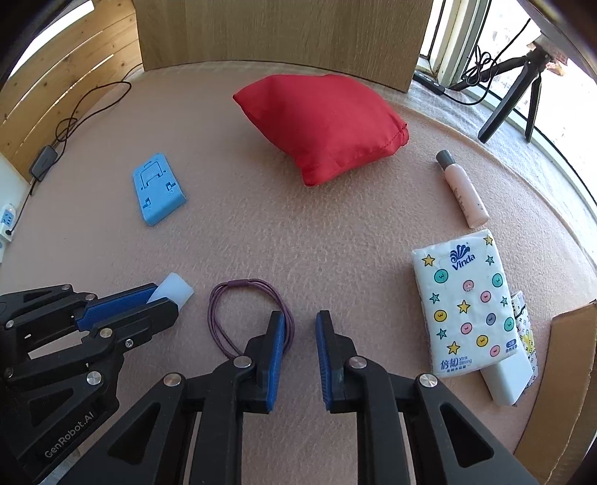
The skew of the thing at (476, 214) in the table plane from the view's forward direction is 9°.
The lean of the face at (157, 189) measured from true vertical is 87°.
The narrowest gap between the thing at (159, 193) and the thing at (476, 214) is 20.2 centimetres.
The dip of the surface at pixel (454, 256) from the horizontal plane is 27°.
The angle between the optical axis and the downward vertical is 24°.
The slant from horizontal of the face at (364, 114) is 21°.
